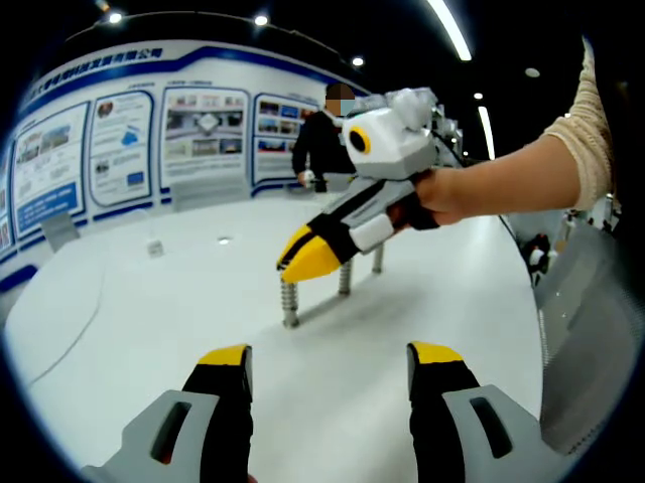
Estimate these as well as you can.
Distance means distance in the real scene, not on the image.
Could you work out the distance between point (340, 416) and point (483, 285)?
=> Roughly 30.6 centimeters
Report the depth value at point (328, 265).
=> Roughly 16.9 centimeters
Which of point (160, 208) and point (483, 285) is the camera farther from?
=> Point (160, 208)
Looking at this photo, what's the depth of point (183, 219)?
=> Roughly 66.0 centimeters
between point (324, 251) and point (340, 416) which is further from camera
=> Point (324, 251)
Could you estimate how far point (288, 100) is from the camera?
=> Roughly 212.9 centimeters
